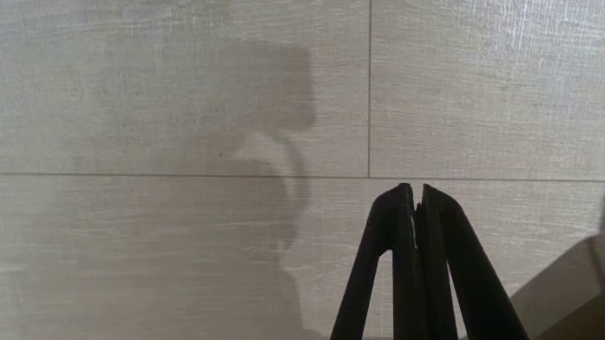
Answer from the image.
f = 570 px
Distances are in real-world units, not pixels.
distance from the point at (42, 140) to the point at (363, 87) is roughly 25 centimeters
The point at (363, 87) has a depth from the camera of 42 centimeters.
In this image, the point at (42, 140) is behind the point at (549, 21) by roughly 8 centimeters.
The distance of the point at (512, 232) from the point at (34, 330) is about 43 centimeters.
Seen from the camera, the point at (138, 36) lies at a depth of 43 centimeters.
